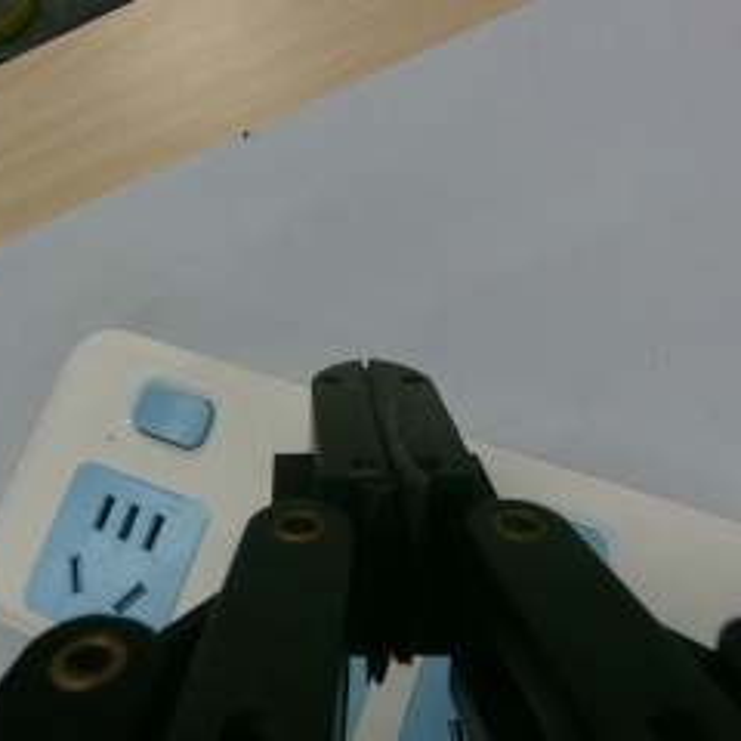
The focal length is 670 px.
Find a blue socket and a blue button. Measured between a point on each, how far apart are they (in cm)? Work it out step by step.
Blue socket: at (115, 544), depth ≈ 14.3 cm
Blue button: at (174, 415), depth ≈ 14.8 cm
Gap across the image ≈ 3.0 cm
Depth gap = 14.8 − 14.3 = 0.5 cm
Straight-line distance = √(gap across the image² + depth gap²) = √(3.0² + 0.5²) = 3.0 cm
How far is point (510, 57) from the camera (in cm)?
19.9
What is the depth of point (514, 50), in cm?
20.0
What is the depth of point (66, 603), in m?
0.142
